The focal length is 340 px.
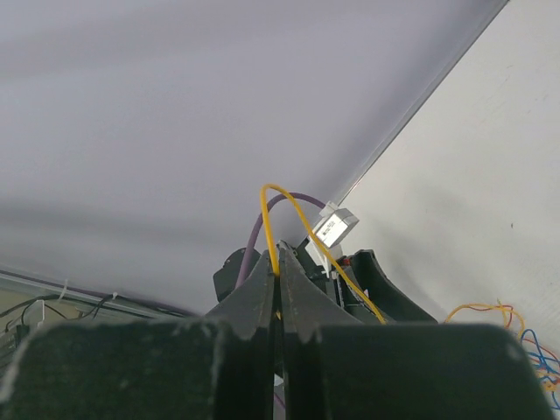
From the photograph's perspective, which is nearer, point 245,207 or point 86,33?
point 86,33

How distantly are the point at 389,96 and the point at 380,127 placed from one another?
66mm

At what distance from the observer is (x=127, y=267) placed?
0.70 meters

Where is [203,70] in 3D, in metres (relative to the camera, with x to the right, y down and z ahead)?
(-0.127, -0.236, 0.555)

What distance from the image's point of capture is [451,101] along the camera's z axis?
62.4 centimetres

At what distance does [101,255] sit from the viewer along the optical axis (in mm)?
669

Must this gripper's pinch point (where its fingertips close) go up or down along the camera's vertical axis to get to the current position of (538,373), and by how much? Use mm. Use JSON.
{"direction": "down", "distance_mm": 163}

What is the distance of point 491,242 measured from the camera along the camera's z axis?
0.48 metres

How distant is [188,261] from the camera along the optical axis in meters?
0.75

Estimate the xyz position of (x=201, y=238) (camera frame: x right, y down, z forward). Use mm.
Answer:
(-170, 51, 730)

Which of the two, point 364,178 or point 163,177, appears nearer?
point 163,177

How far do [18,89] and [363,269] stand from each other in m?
0.54

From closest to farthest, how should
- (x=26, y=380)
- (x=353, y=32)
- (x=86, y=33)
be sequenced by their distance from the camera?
(x=26, y=380) → (x=86, y=33) → (x=353, y=32)

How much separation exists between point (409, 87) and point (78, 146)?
25.40 inches

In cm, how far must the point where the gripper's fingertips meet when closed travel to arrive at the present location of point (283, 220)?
63.8

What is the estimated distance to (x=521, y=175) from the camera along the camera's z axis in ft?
1.58

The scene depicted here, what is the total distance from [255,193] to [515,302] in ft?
1.58

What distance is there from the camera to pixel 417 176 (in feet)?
2.01

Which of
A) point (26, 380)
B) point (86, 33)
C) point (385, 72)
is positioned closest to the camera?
point (26, 380)

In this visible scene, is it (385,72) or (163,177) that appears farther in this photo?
(385,72)

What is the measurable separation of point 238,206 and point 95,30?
384mm

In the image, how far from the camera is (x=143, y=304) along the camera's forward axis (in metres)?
0.77

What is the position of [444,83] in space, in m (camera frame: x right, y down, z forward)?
(0.316, -0.253, 0.652)

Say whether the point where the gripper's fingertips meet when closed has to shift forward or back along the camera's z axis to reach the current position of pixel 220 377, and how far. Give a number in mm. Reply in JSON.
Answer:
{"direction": "back", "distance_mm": 115}

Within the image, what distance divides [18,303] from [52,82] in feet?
1.37

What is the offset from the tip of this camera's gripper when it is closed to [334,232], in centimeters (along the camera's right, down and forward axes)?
(6.1, 0.2, 23.4)

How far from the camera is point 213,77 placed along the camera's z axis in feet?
1.86
